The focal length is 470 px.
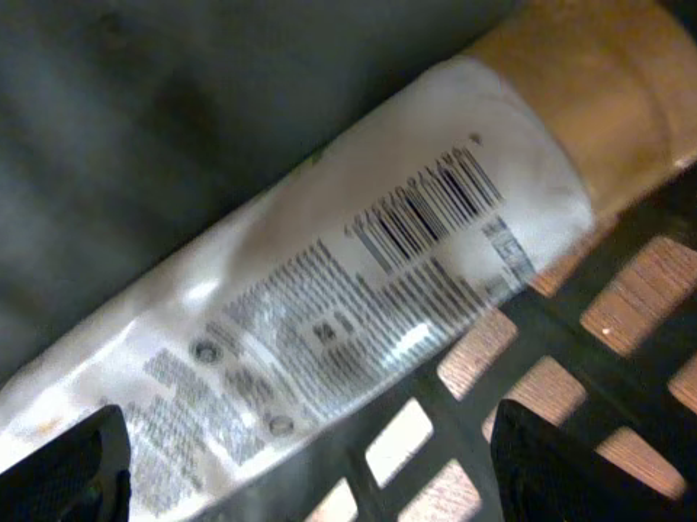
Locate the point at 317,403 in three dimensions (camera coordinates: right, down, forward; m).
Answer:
(-0.007, 0.032, 0.104)

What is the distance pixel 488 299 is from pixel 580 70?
4.3 centimetres

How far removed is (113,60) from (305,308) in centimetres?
6.9

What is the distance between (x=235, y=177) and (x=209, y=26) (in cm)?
3.4

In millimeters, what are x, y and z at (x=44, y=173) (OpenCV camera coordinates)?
(-72, -21, 106)

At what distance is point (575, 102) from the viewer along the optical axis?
0.269ft

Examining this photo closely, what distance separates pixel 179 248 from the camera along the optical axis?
4.74 inches

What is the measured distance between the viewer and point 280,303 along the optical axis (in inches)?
3.84

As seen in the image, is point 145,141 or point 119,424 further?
point 145,141

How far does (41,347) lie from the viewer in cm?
12.4

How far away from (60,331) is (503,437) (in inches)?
4.48

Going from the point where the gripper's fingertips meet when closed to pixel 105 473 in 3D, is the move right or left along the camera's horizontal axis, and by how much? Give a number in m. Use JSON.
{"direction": "left", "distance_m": 0.036}

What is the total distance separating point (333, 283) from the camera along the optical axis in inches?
3.71

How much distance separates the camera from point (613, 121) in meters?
0.082

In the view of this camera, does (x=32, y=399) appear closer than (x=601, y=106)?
No

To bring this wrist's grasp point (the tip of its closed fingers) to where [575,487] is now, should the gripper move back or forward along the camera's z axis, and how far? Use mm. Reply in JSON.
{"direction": "back", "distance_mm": 25}

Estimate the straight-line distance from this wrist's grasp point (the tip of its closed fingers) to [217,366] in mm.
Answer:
26

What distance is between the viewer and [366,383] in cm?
10.2

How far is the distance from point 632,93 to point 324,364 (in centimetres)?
7.5

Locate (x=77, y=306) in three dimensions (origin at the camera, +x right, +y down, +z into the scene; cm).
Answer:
(-7.3, 1.2, 12.1)

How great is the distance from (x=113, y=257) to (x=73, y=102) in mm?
39

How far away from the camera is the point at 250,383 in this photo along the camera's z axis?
0.104 metres

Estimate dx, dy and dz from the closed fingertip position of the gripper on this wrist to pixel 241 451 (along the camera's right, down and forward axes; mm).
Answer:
(-17, 12, 16)

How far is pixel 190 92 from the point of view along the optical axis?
0.350ft

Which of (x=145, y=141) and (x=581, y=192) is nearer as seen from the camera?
(x=581, y=192)
